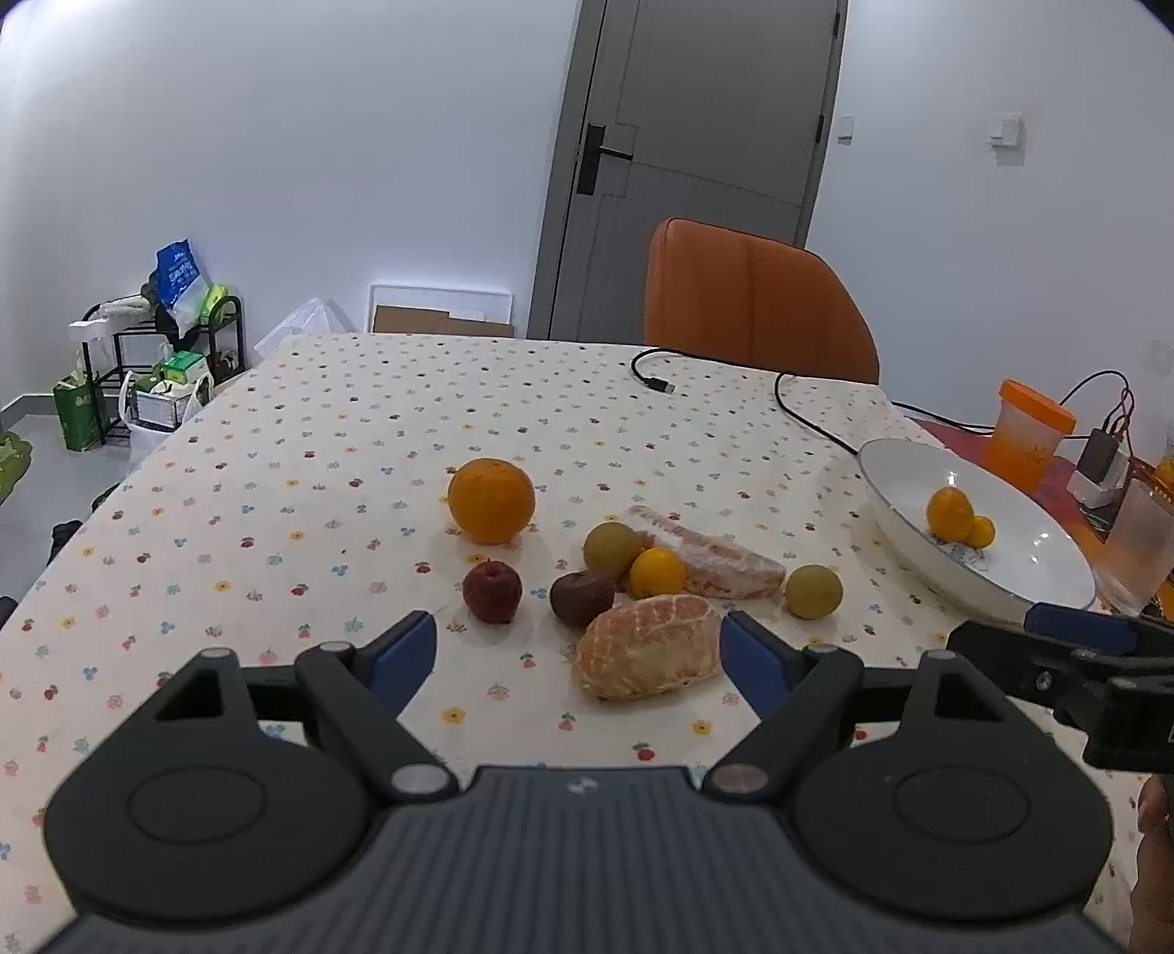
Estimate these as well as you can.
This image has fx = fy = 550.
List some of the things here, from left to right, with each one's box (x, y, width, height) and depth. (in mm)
- orange fruit: [448, 459, 87, 86]; 244 mm
- dark brown round fruit: [462, 561, 60, 63]; 209 mm
- dark brown round fruit: [550, 570, 66, 59]; 212 mm
- olive green round fruit: [583, 522, 62, 58]; 241 mm
- small yellow fruit: [629, 547, 58, 52]; 233 mm
- brown leather chair: [644, 219, 236, 165]; 692 mm
- olive green round fruit: [785, 564, 58, 56]; 236 mm
- white bowl: [858, 439, 237, 185]; 307 mm
- orange fruit: [926, 487, 48, 55]; 309 mm
- small yellow fruit: [964, 515, 32, 35]; 314 mm
- orange plastic container: [983, 379, 93, 116]; 427 mm

